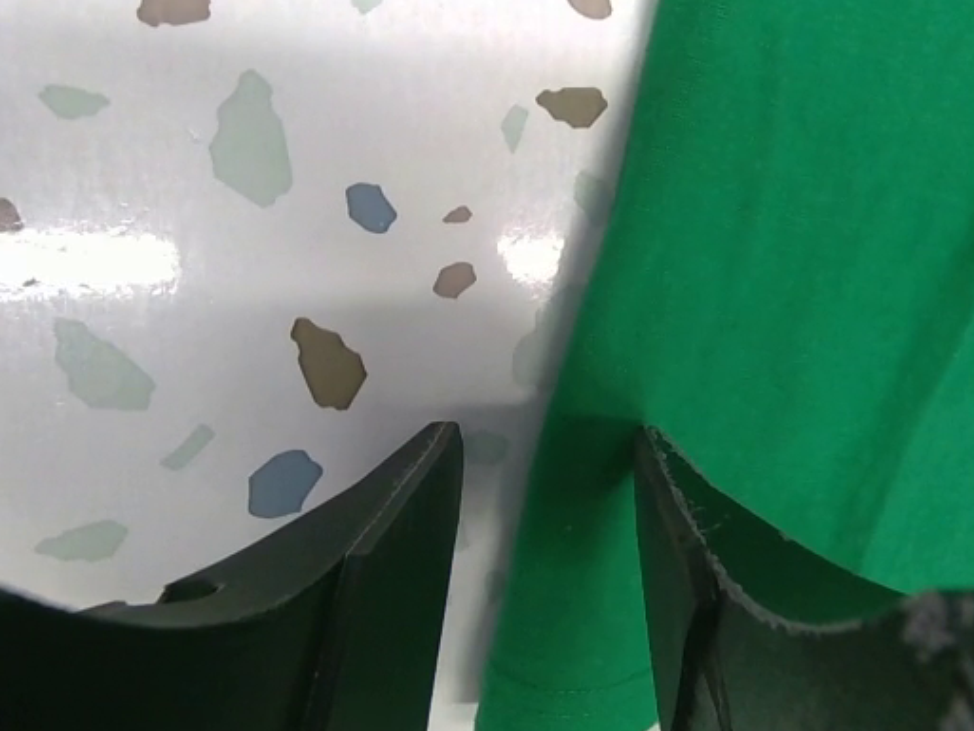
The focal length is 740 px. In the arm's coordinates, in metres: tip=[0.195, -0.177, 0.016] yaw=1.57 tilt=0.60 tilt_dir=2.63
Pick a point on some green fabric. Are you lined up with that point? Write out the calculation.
Green fabric: pixel (887, 278)
Where the gripper would land if lowered vertically: (532, 419)
Error right in the picture: about 0.087 m
Error up in the picture: about 0.024 m
Picture right, in the arm's axes = (cos(yaw), sin(yaw)) = (cos(1.57), sin(1.57)) = (0.001, 1.000)
Picture up, in the arm's axes = (-sin(yaw), cos(yaw)) = (-1.000, 0.001)
Move = error right * picture right + error up * picture up = 0.087 * (0.001, 1.000) + 0.024 * (-1.000, 0.001) = (-0.024, 0.087) m
Target = tip + move = (0.195, -0.177) + (-0.024, 0.087) = (0.171, -0.090) m
Length of the move = sqrt((-0.024)^2 + 0.087^2) = 0.090 m
Lined up (within 0.02 m)? 0.090 >= 0.02, so no
